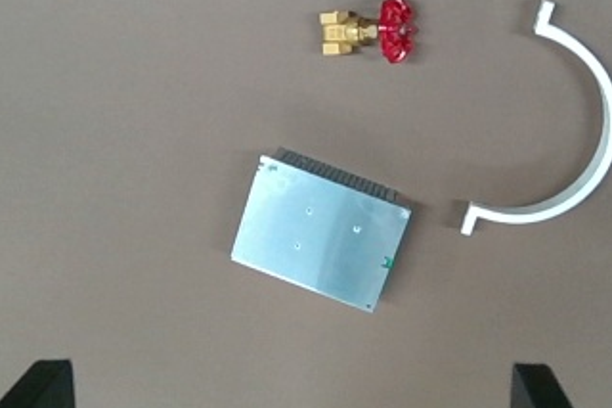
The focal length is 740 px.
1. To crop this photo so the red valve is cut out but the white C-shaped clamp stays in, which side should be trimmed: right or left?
Left.
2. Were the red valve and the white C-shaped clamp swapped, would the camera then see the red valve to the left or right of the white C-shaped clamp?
Right.
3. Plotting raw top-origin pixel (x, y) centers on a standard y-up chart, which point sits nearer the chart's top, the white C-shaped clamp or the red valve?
The white C-shaped clamp.
